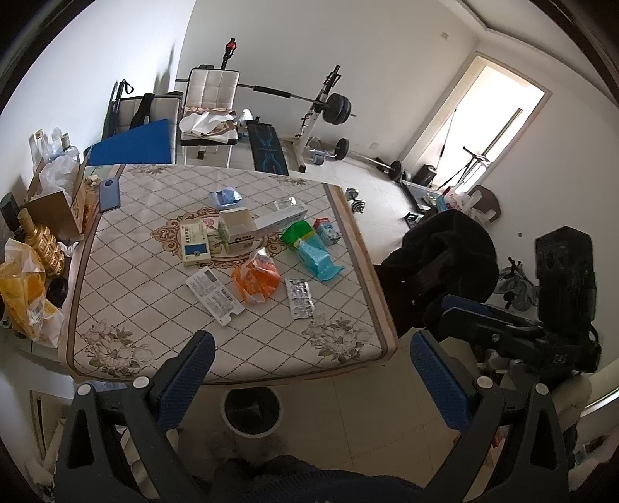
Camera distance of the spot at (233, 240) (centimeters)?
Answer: 59.6 centimeters or so.
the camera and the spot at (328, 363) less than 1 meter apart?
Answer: yes
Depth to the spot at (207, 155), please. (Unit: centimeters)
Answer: 193.7 centimeters or so.
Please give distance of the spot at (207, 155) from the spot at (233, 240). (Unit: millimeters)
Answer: About 1832 millimeters.
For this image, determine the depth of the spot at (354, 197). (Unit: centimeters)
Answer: It's roughly 219.4 centimeters from the lens.
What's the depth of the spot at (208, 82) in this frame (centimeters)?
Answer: It's roughly 127.2 centimeters from the lens.
